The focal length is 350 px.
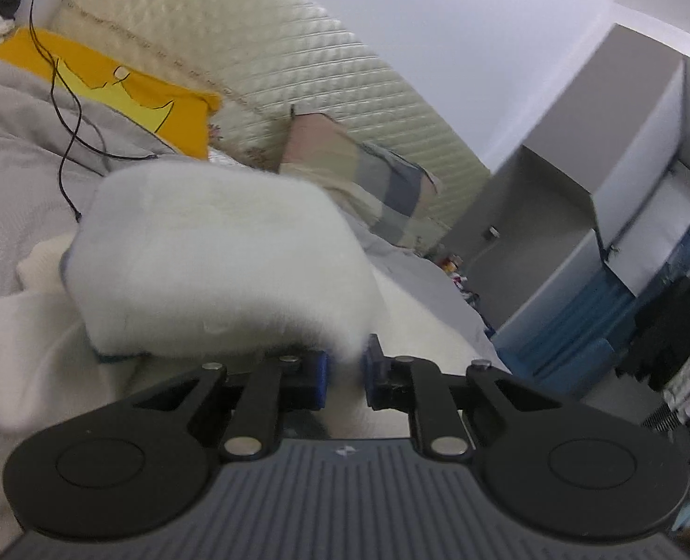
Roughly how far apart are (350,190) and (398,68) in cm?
52.3

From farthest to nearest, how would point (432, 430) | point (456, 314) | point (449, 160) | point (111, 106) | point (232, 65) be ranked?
point (449, 160), point (456, 314), point (232, 65), point (111, 106), point (432, 430)

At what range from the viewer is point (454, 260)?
1778mm

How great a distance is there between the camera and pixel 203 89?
0.798m

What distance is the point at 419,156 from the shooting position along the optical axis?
4.145 feet

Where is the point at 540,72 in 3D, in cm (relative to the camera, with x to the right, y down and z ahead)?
(99.3, -103.4, 132.0)

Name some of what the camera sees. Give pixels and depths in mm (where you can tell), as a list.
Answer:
- grey bedsheet (16, 164)
- thin black cable (67, 122)
- yellow cloth (128, 94): 562 mm
- cream quilted mattress (273, 47): 805 mm
- white fluffy garment (217, 257)
- checked pillow (371, 178): 1084 mm

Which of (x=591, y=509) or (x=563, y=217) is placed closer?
(x=591, y=509)

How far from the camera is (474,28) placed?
104.8 centimetres

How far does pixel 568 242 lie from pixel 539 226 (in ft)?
0.648

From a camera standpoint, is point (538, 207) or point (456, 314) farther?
point (538, 207)

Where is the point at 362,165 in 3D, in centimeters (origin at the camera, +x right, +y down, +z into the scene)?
(5.6, -35.8, 104.9)

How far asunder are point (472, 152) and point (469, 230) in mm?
482

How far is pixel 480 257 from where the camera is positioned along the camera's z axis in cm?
191.0

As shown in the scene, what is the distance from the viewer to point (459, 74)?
3.884ft

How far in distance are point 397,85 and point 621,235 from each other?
1985 mm

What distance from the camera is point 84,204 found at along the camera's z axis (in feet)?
1.198

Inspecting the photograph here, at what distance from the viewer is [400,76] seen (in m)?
1.024
